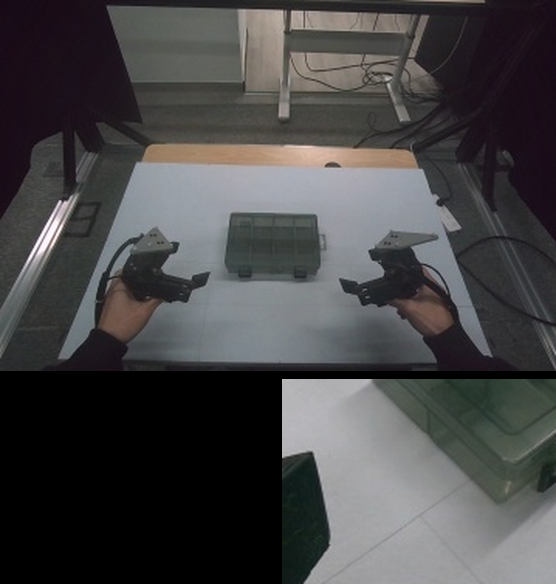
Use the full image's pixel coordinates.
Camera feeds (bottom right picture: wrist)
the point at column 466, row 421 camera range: 198mm
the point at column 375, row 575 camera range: 201mm
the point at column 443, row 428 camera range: 221mm
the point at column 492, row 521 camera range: 215mm
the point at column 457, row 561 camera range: 203mm
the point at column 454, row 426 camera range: 202mm
